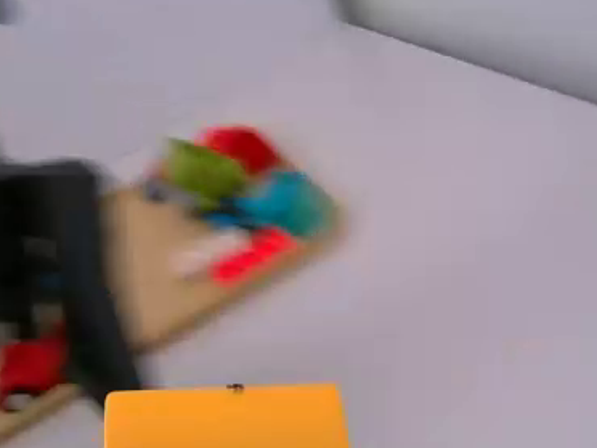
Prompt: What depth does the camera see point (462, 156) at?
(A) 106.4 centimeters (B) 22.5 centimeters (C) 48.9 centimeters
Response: C

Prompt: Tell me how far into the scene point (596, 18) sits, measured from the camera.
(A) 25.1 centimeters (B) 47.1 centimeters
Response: B

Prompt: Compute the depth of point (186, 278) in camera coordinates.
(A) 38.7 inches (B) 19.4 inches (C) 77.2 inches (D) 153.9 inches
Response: B

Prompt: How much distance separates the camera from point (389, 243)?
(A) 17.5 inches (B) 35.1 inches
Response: A

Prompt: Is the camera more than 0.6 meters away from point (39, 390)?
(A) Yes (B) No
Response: B

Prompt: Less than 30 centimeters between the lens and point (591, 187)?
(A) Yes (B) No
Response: B

